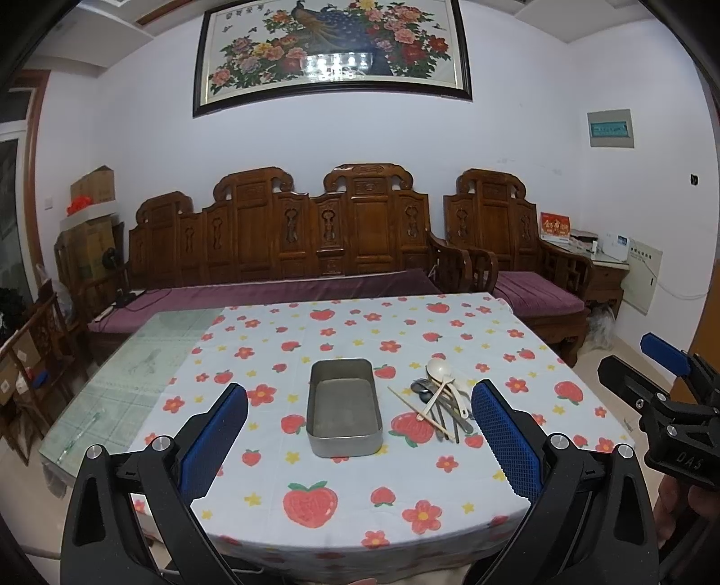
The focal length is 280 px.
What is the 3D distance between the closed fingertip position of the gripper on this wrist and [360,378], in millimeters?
472

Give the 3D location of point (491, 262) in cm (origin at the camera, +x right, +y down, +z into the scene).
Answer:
(55.0, -18.4, 105.6)

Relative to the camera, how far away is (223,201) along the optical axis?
1.487 metres

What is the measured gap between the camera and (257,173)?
4.738ft

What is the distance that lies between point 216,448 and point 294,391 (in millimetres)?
504

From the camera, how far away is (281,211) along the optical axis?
152.1 centimetres

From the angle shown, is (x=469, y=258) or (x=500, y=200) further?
(x=500, y=200)

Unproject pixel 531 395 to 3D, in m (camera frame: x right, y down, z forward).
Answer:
(0.373, 0.193, 0.496)

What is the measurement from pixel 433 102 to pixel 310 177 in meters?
0.909

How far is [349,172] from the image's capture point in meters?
1.479

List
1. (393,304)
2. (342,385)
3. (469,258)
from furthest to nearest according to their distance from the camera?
(469,258) > (393,304) > (342,385)

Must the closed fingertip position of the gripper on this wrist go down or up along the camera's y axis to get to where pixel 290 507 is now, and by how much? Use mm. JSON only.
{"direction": "down", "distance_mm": 258}

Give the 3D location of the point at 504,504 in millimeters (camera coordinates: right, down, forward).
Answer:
(214, 294, 290)

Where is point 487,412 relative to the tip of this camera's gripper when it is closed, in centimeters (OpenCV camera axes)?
(5.1, 0.7, -3.5)

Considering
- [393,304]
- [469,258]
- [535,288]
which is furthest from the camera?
[535,288]

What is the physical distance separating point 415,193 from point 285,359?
4.211ft

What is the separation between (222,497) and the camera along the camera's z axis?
313mm

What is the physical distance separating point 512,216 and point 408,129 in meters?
0.867

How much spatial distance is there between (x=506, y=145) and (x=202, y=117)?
2.017 meters

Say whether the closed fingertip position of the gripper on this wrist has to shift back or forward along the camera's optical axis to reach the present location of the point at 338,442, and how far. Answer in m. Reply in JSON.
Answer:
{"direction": "forward", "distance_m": 0.256}

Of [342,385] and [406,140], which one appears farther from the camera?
[406,140]

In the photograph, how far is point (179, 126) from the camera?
4.180ft

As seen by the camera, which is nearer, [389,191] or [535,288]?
[535,288]

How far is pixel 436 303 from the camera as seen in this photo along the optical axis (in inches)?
37.00

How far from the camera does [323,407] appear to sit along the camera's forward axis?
51.0cm

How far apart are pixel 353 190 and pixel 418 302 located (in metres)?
0.900

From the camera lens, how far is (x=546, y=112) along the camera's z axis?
130.4 cm
